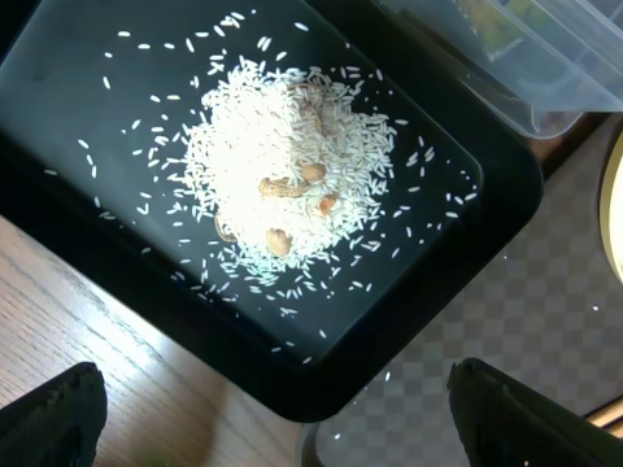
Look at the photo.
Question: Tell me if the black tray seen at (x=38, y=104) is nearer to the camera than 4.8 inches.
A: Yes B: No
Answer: B

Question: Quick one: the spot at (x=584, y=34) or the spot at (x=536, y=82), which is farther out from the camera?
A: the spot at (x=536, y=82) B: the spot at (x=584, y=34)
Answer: A

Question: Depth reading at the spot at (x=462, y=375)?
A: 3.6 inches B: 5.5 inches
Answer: A

